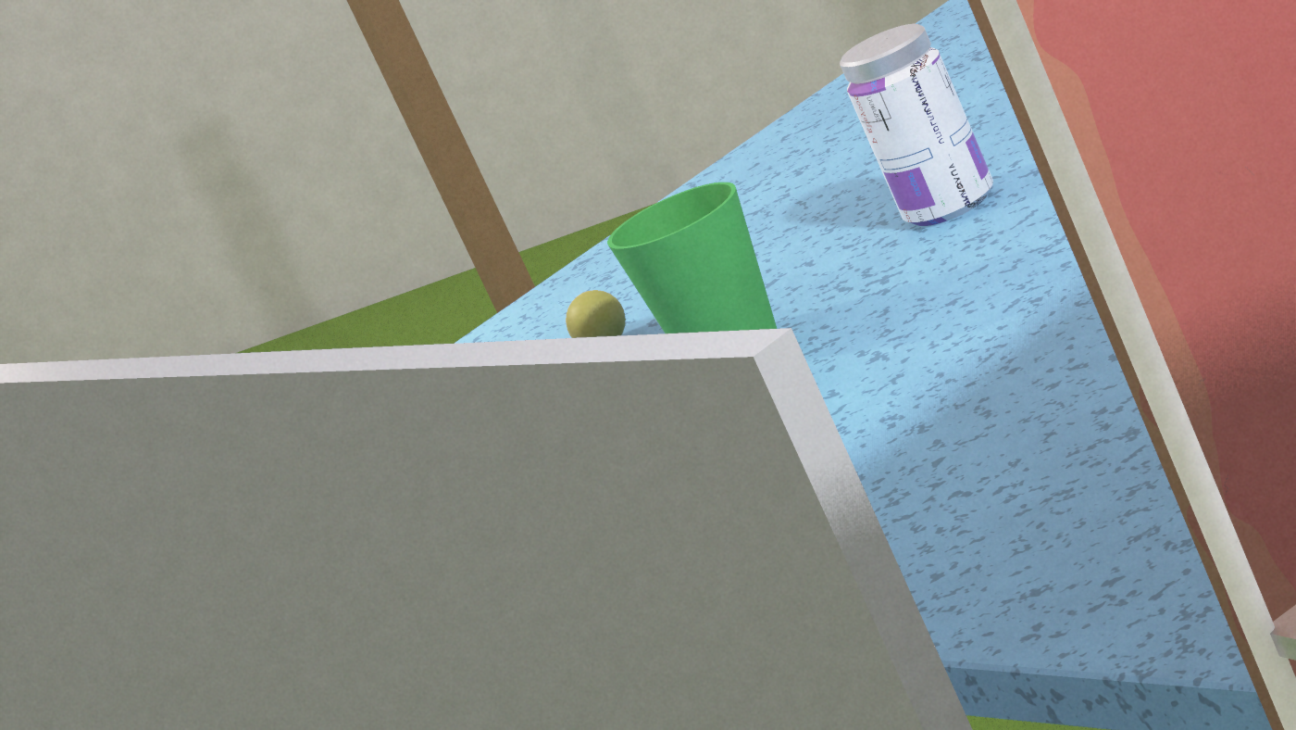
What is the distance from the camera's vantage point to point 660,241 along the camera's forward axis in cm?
190.3

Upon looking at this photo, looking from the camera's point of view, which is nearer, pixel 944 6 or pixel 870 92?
pixel 870 92

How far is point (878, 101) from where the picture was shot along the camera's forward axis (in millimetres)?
1998

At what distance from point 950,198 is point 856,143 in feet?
0.926

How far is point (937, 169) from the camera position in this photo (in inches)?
79.08

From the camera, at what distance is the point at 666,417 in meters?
1.140

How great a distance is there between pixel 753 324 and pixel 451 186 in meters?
1.886

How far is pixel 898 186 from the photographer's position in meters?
2.025

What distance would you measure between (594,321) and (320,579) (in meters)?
0.683

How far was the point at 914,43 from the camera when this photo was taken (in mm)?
1993

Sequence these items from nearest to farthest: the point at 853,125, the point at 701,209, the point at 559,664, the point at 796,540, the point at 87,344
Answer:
the point at 796,540, the point at 559,664, the point at 701,209, the point at 853,125, the point at 87,344

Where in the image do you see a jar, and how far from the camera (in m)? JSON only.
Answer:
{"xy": [915, 125], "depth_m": 1.999}

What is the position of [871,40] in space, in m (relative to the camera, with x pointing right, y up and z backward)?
(0.145, 0.210, -2.032)

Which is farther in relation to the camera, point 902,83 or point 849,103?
point 849,103

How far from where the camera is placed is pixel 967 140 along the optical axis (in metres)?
2.018

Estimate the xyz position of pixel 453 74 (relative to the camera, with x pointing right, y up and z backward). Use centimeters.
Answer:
(-30.7, 45.7, -495.0)

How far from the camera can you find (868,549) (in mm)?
1113

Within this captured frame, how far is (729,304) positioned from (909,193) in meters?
0.169
